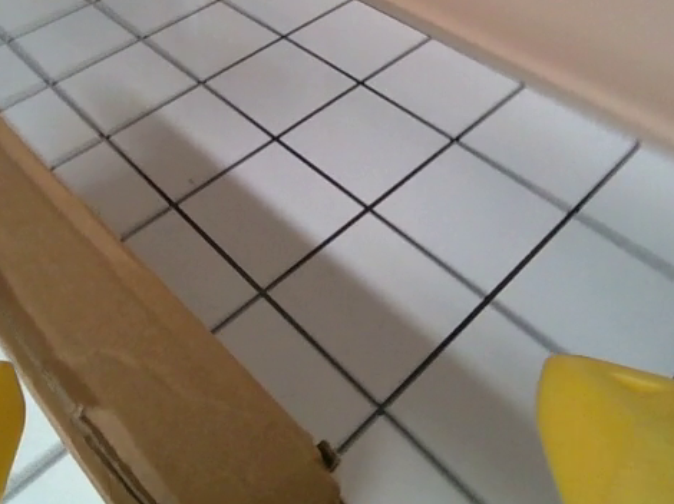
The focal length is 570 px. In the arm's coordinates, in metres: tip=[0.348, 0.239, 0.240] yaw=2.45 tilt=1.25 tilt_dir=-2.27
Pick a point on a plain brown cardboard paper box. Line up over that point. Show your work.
Plain brown cardboard paper box: pixel (175, 433)
Where the gripper would land: (279, 493)
Offset right in the image ≈ -0.026 m
Offset up in the image ≈ 0.012 m
Image right, in the arm's axes = (cos(yaw), sin(yaw)) = (cos(2.45), sin(2.45)) = (-0.770, 0.638)
Image up, in the arm's axes = (-sin(yaw), cos(yaw)) = (-0.638, -0.770)
Move = offset right * image right + offset up * image up = -0.026 * (-0.770, 0.638) + 0.012 * (-0.638, -0.770) = (0.012, -0.026) m
New position = tip + move = (0.348, 0.239) + (0.012, -0.026) = (0.360, 0.213) m
Length of the move = sqrt(0.012^2 + (-0.026)^2) = 0.029 m
Lined up already (within 0.02 m)? 0.029 >= 0.02, so no
